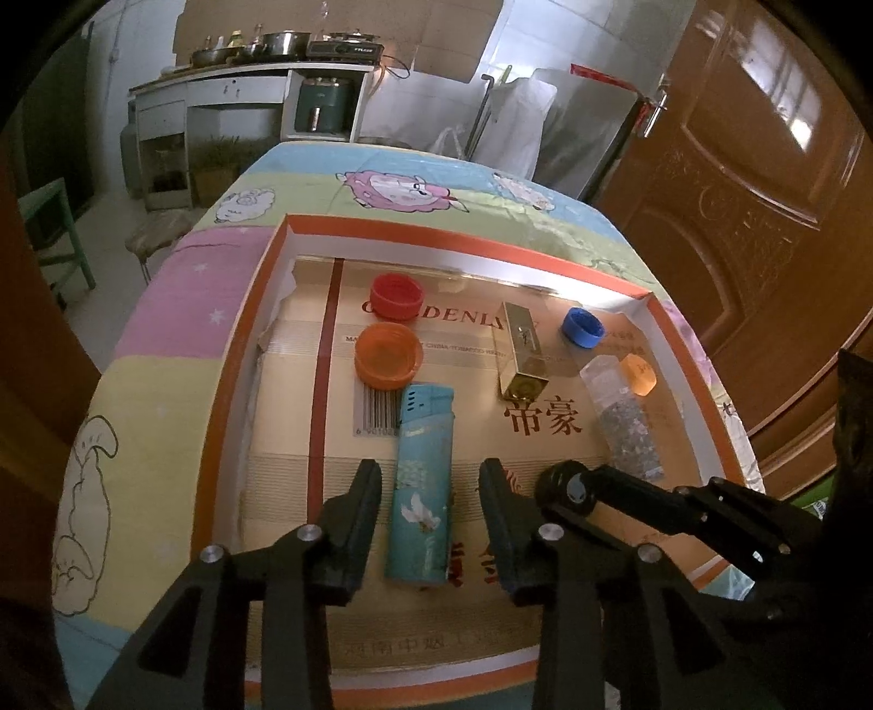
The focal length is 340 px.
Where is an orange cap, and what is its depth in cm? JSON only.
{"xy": [389, 356], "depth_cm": 14.6}
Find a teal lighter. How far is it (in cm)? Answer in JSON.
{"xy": [419, 540], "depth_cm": 10.8}
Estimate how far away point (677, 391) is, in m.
0.216
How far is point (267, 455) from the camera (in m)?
0.120
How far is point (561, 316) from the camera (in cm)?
22.8
